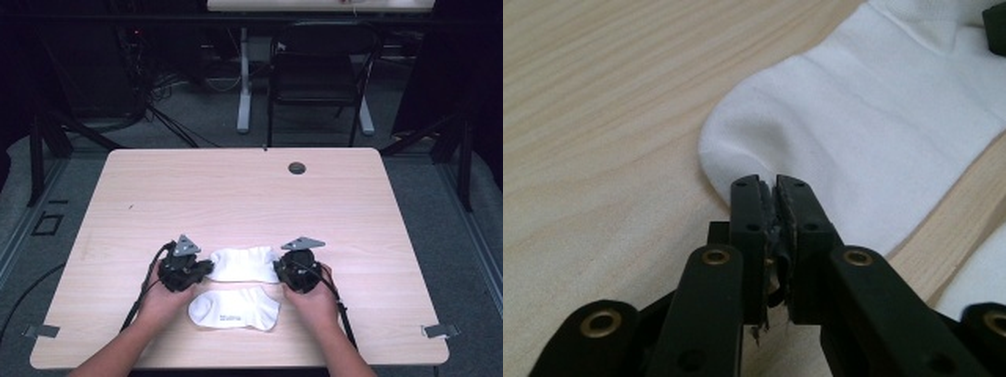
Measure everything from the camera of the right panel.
Question: For this image, is the camera closer to the spot at pixel (634,60) or not, when compared with the spot at pixel (781,149)?
Answer: no

Question: What's the range from the camera to the sock at (883,125) (metres)?
Answer: 0.143

Question: I need to know: is the spot at pixel (986,82) over 0.09 metres from the camera?
Answer: yes

Question: Please report the distance between the lens and the spot at pixel (612,85). Use metres.
Answer: 0.136

Question: Could you estimate how far the spot at pixel (895,214) is from the camera (metres)?
Answer: 0.124

Question: Can you tell how far the spot at pixel (989,171) is from the camera (metres)?
Answer: 0.138

Question: Work out how far the spot at pixel (989,171) is from the sock at (883,125). Use metres.
Answer: 0.044

